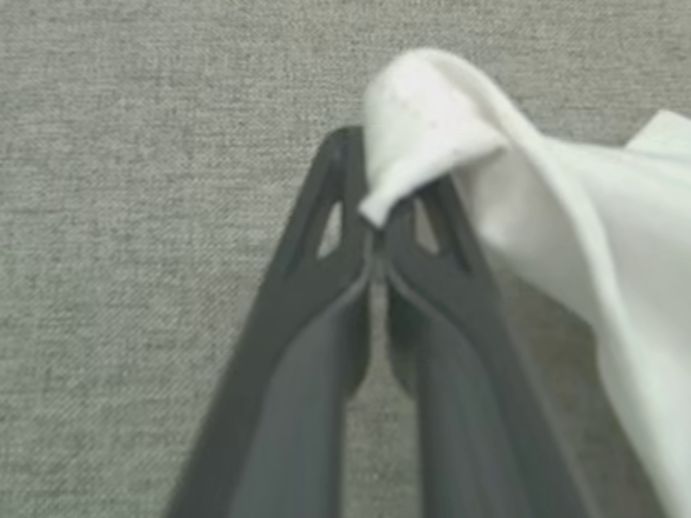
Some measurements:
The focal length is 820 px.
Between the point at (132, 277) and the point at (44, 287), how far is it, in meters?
0.015
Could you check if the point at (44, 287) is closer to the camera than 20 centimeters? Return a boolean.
true
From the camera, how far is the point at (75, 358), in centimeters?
14.2
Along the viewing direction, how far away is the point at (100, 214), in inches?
5.9
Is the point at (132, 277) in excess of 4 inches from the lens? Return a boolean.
true
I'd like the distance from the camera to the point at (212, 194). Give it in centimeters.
15.3
